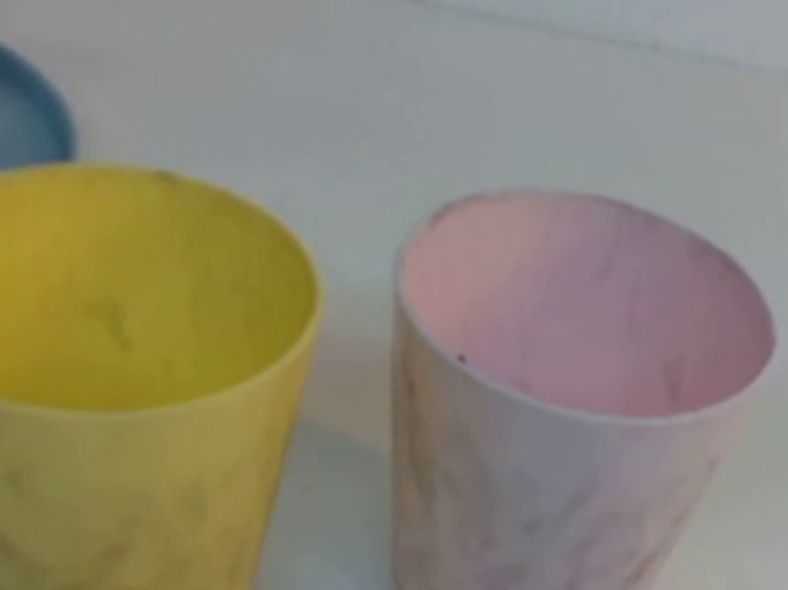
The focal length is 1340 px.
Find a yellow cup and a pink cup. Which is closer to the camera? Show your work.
Yellow cup: at (96, 331), depth ≈ 28.2 cm
Pink cup: at (584, 347), depth ≈ 31.6 cm
Comparison: 28.2 < 31.6
Closer: yellow cup
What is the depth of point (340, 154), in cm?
46.5
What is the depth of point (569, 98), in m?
0.53
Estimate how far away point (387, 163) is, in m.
0.47
